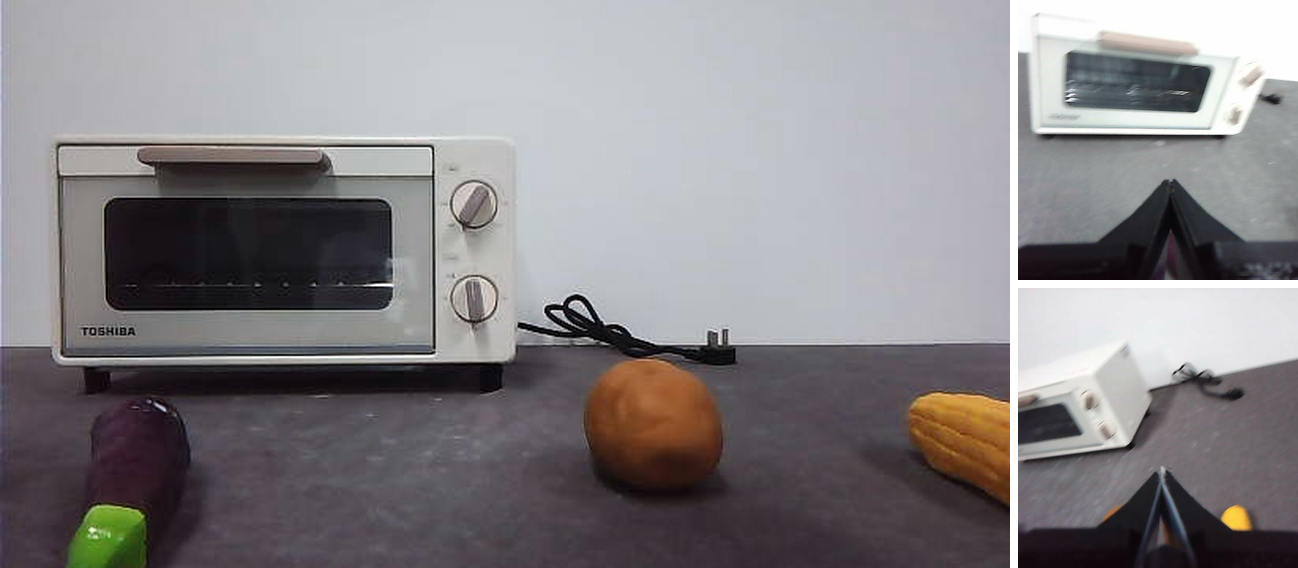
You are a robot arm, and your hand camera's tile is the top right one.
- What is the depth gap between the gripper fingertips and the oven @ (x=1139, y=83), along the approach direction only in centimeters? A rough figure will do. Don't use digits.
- thirty-two centimetres
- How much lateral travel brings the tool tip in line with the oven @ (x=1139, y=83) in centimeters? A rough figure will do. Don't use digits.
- five centimetres to the left
